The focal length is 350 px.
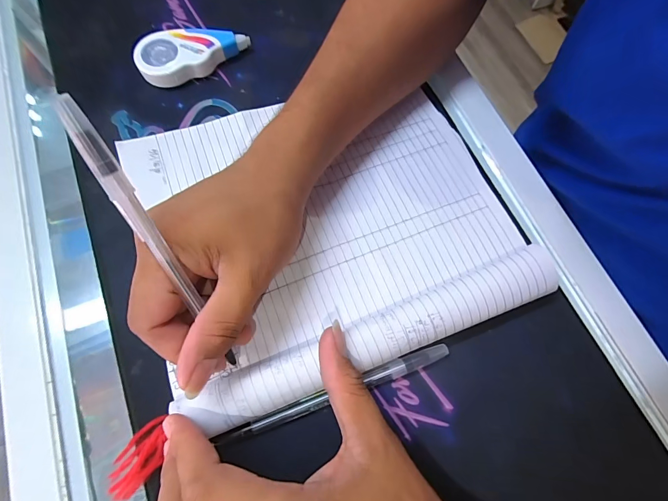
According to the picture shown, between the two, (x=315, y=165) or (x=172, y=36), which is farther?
(x=172, y=36)

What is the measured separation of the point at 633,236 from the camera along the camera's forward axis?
218mm

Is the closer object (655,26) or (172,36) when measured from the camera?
(655,26)

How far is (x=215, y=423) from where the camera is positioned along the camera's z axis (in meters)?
0.195

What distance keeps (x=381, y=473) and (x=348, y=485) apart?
0.017 metres

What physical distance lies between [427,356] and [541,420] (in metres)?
0.081

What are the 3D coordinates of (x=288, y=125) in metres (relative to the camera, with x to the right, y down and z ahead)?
(-0.027, -0.075, 0.209)

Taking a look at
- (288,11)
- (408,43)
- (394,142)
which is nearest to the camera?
(408,43)

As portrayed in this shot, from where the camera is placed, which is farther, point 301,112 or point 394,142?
point 394,142

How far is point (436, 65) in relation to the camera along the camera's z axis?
28.7 centimetres

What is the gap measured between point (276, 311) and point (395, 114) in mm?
184

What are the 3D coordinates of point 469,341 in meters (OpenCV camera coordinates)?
(0.092, 0.062, 0.237)

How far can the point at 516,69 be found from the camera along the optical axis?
1.702 metres

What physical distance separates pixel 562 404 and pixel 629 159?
0.154 m

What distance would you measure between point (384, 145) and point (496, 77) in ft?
5.867

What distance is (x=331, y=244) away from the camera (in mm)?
242

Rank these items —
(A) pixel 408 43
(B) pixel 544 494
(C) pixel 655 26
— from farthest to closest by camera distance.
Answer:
(A) pixel 408 43 > (B) pixel 544 494 > (C) pixel 655 26

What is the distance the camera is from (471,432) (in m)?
0.217

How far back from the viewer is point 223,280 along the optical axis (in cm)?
17.5

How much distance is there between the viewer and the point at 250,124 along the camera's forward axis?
27.8 centimetres

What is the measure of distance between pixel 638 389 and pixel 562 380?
0.050 m

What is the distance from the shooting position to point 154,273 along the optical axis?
169 mm

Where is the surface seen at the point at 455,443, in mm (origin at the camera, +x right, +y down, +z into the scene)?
(75, 119, 214)
